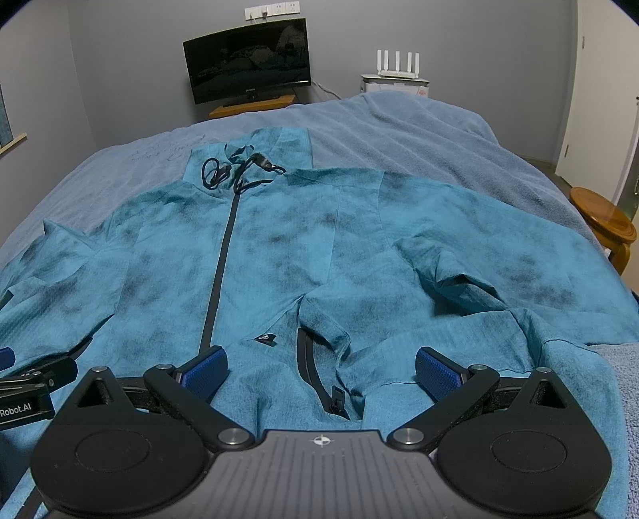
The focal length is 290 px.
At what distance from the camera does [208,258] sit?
17.53 inches

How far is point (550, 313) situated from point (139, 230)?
0.689 metres

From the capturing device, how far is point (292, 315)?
0.355 meters

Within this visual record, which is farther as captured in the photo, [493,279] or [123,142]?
[123,142]

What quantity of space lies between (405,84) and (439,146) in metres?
1.267

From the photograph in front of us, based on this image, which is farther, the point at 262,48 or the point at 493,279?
the point at 262,48

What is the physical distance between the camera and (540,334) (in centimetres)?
14.1

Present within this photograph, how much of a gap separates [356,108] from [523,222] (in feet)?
2.377

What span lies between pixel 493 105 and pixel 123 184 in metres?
2.276

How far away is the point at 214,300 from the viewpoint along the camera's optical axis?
15.26 inches

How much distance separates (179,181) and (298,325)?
1.348 ft

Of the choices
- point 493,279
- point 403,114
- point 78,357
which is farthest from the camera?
point 403,114

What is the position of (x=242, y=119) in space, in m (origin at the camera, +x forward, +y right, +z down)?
(0.930, -0.282, -0.564)

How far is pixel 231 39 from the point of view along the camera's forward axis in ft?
4.260

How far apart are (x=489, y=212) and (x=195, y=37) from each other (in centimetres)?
205.5

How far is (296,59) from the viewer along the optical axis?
1.427m

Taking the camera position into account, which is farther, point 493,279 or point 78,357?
point 493,279

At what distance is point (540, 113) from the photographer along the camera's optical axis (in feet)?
5.208

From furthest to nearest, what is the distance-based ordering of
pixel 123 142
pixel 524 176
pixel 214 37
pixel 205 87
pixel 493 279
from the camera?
pixel 123 142, pixel 205 87, pixel 214 37, pixel 524 176, pixel 493 279

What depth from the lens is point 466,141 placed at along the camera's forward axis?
0.601 m

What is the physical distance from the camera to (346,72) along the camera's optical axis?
157.4cm

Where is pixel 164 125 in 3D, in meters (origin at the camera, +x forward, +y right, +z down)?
(1.783, -1.169, -1.137)

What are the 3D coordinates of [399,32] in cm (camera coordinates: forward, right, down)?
(135.6, 50.4, -155.8)
